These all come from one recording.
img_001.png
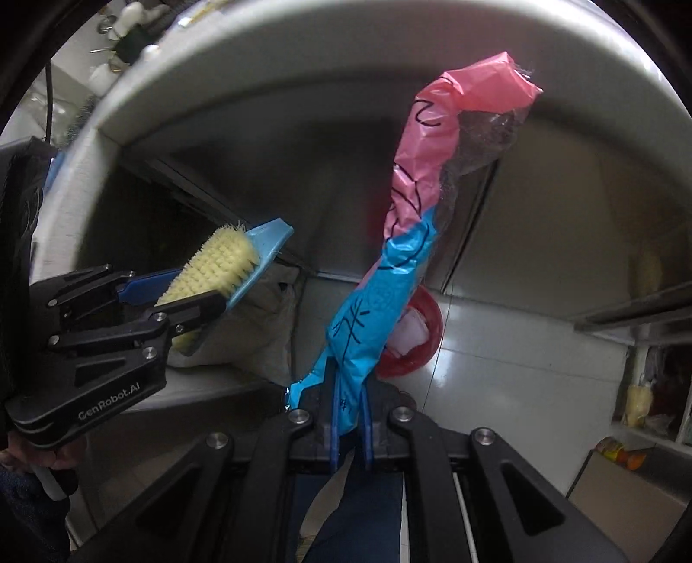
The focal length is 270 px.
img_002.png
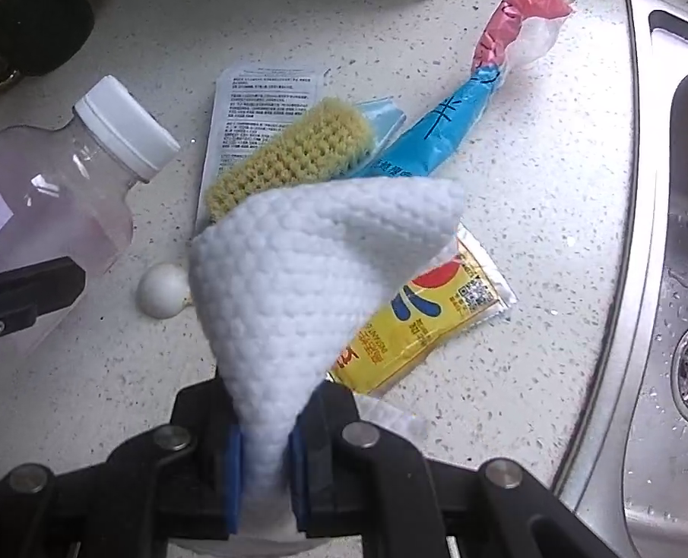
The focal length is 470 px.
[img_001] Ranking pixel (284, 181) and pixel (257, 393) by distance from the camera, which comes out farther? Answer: The more distant is pixel (257, 393).
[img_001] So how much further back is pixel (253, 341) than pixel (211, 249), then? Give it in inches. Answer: It's 19.6 in farther away.
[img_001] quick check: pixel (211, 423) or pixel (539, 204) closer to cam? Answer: Pixel (539, 204).
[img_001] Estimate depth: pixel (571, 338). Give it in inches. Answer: The depth is 23.3 in.
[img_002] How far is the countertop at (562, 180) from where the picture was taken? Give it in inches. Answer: Estimated at 9.2 in.
